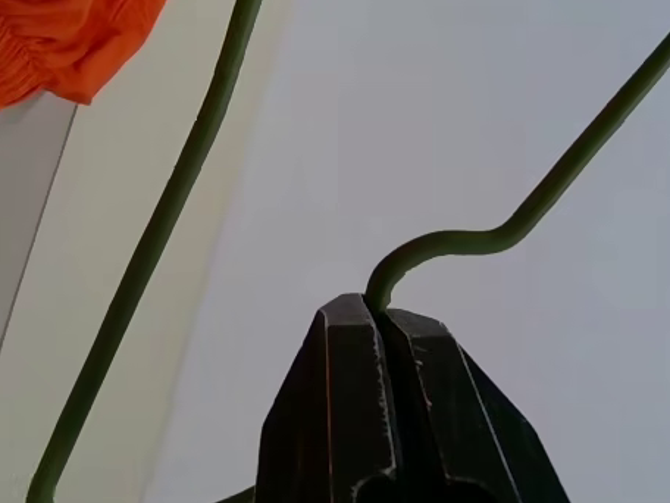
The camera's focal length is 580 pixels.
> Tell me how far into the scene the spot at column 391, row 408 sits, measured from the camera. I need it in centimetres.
6.5 cm.
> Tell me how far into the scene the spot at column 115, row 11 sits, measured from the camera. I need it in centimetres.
25.8 cm.
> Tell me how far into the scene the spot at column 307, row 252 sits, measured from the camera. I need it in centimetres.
64.0 cm.
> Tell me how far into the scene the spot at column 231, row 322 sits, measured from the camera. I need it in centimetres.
63.2 cm.
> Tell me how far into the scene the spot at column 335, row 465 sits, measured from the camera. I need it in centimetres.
5.7 cm.
